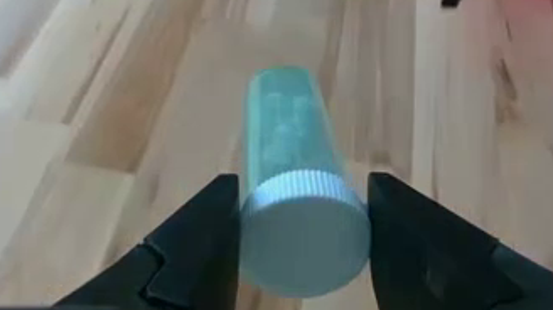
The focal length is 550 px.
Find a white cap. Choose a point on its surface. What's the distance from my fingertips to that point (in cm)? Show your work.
Where the fingertips would meet: pixel (309, 202), depth ≈ 11.0 cm
White cap: pixel (306, 243), depth ≈ 10.0 cm
Ahead = object depth - fingertip depth = 10.0 - 11.0 = -1.0 cm
Right of the fingertips ≈ -0.1 cm
Down from the fingertips ≈ 0.6 cm
Total distance = √(ahead² + right² + down²) = √((-1.0)² + (-0.1)² + 0.6²) = 1.2 cm
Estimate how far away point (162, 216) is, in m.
0.257
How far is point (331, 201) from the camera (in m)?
0.097
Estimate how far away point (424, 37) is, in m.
0.337
